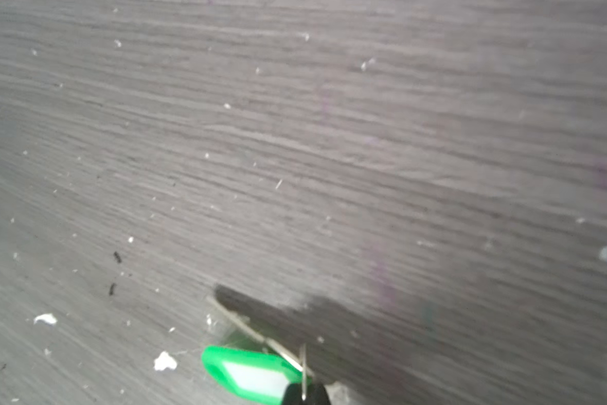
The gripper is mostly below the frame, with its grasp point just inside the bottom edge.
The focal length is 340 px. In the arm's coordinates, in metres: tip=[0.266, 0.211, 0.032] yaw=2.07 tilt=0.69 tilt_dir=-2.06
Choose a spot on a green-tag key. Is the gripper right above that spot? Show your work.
Green-tag key: at (250, 375)
Spot straight below the gripper: (329, 372)
Offset right in the picture ≈ -0.023 m
Offset up in the picture ≈ 0.000 m
Picture right, in the arm's axes = (cos(yaw), sin(yaw)) = (cos(2.07), sin(2.07)) = (-0.479, 0.878)
Picture up, in the arm's axes = (-sin(yaw), cos(yaw)) = (-0.878, -0.479)
Move = offset right · picture right + offset up · picture up = -0.023 · (-0.479, 0.878) + 0.000 · (-0.878, -0.479) = (0.011, -0.020) m
New position = tip + move = (0.266, 0.211) + (0.011, -0.020) = (0.277, 0.191) m
Length of the move = √(0.011² + (-0.020)²) = 0.023 m
Lined up (within 0.02 m)? 0.023 ≥ 0.02, so no
